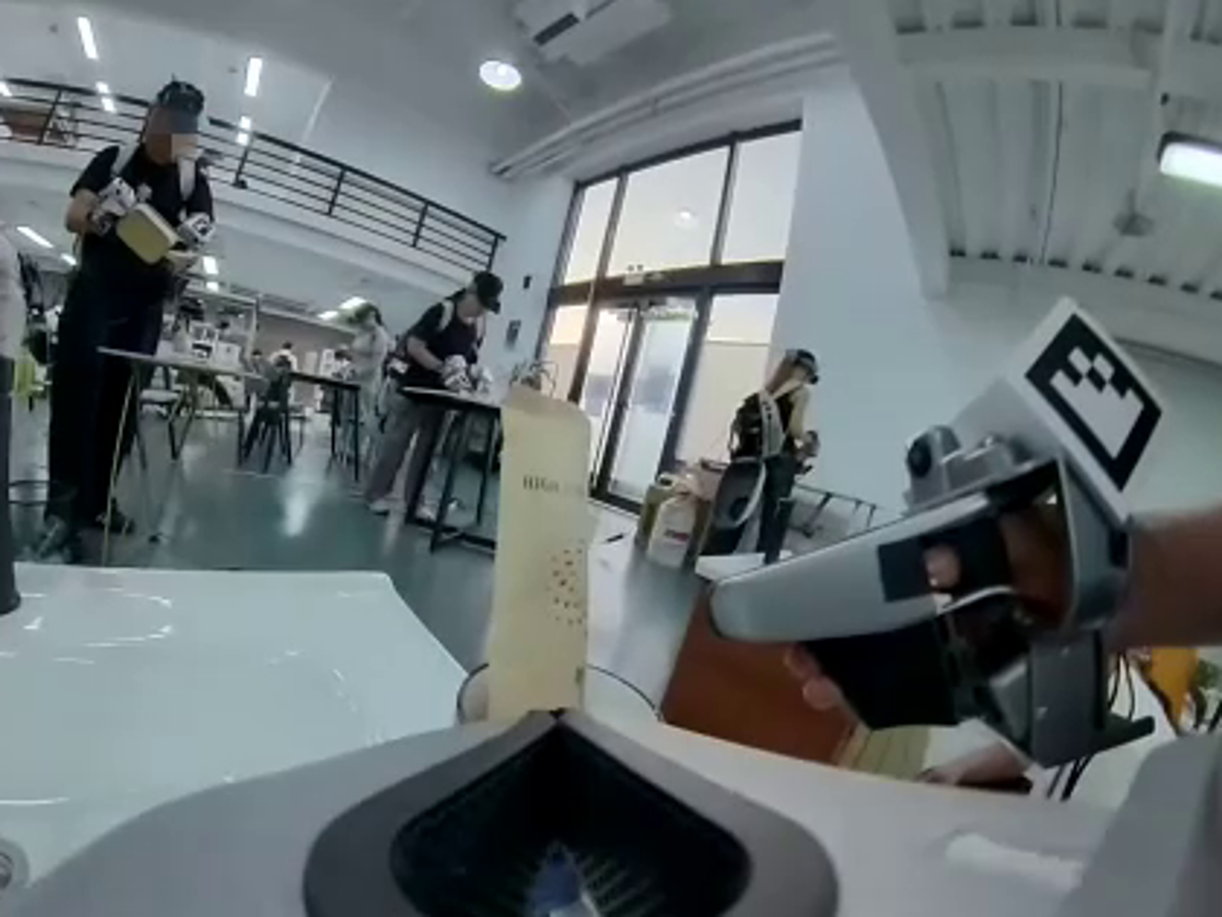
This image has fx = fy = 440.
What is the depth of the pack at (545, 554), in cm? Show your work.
True size ≈ 3.9 cm
Edges: (497, 552), (590, 556)
Size in pixels = √((590 − 497)² + (556 − 552)²) = 93 px
Depth = focal length × true size ÷ size in pixels = 440 × 3.9 ÷ 93 = 18.5 cm
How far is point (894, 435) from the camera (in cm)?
265.8
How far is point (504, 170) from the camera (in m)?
5.717
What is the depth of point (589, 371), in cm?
525.3
